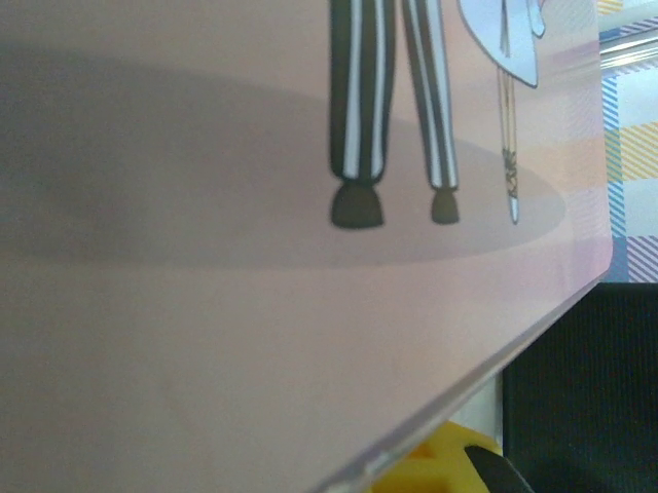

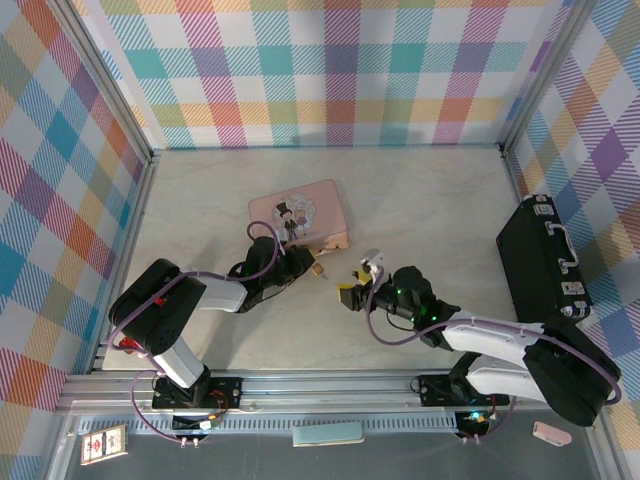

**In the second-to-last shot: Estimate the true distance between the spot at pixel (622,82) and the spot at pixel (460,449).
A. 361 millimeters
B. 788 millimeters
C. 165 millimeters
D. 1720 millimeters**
B

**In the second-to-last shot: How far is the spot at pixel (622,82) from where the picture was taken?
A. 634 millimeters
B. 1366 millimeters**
A

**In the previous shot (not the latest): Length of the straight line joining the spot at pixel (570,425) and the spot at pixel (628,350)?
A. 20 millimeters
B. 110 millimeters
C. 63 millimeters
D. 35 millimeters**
B

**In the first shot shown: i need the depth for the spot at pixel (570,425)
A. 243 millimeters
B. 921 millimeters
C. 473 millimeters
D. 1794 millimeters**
C

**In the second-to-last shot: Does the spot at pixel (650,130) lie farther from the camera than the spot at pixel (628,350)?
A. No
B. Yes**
B

